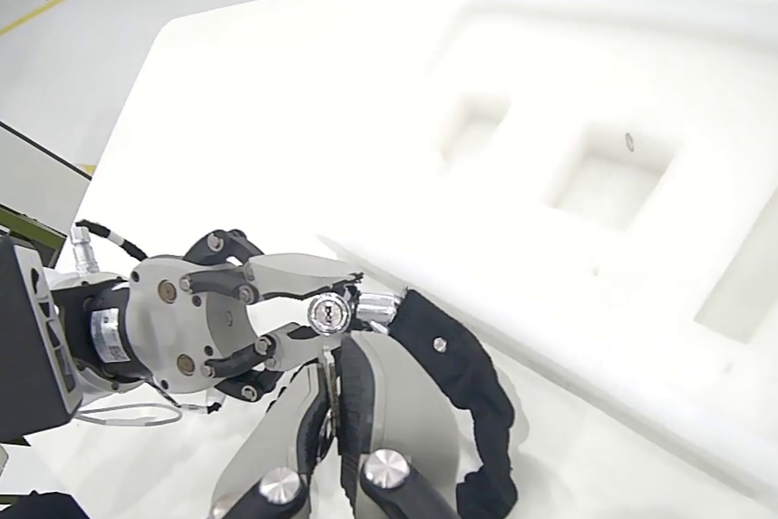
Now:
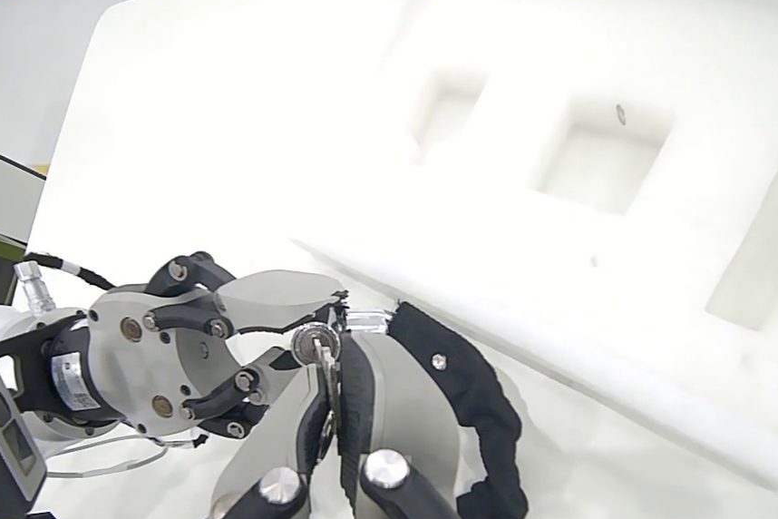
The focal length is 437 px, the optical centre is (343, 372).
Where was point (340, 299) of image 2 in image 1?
[355, 280]
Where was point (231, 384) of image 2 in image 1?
[251, 348]
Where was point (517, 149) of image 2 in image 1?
[533, 167]
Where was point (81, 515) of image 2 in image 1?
[88, 487]
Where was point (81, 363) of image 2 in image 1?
[118, 318]
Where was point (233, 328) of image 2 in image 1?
[258, 294]
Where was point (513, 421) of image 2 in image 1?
[506, 408]
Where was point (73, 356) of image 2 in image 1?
[112, 311]
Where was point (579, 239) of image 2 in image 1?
[583, 250]
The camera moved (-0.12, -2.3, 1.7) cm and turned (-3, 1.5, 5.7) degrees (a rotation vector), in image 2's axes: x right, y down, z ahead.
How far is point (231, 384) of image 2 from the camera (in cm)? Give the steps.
In image 1: (251, 348)
Lens distortion: small
Corrected for the turn = (251, 348) rotated by (3, -1.5, -5.7) degrees = (236, 335)
Disparity in y = 335 - 384 = -49 px
Pixels from centre = 335 - 372 = -37 px
Depth = (focal length × move down - pixels from centre × move ahead) / disparity = (437 × (-2.3) - (-37) × 1.7) / (-49) = (-1005.1 - (-62.9)) / (-49) = -942.2 / (-49) = 19.2 cm
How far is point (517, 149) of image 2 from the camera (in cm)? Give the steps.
In image 1: (533, 167)
Lens distortion: too large to triangulate
Depth by eye ≈ 22.1 cm
